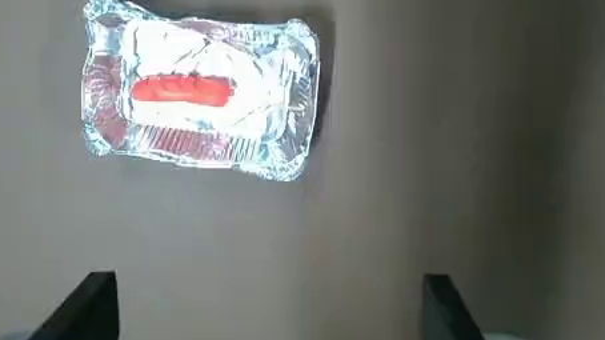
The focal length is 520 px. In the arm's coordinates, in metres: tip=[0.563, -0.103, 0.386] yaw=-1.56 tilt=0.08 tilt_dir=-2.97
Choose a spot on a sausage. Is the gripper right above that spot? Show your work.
Sausage: pixel (180, 88)
Spot straight below the gripper: (293, 88)
Error right in the image ~ -0.113 m
Error up in the image ~ 0.000 m
Image right, in the arm's axes = (cos(yaw), sin(yaw)) = (cos(-1.56), sin(-1.56)) = (0.011, -1.000)
Image up, in the arm's axes = (-sin(yaw), cos(yaw)) = (1.000, 0.011)
Move = error right * image right + error up * image up = -0.113 * (0.011, -1.000) + 0.000 * (1.000, 0.011) = (-0.001, 0.113) m
Goal = tip + move = (0.563, -0.103) + (-0.001, 0.113) = (0.562, 0.010) m
Distance to move = sqrt((-0.001)**2 + 0.113**2) = 0.113 m
Lined up (within 0.02 m)? 0.113 >= 0.02, so no
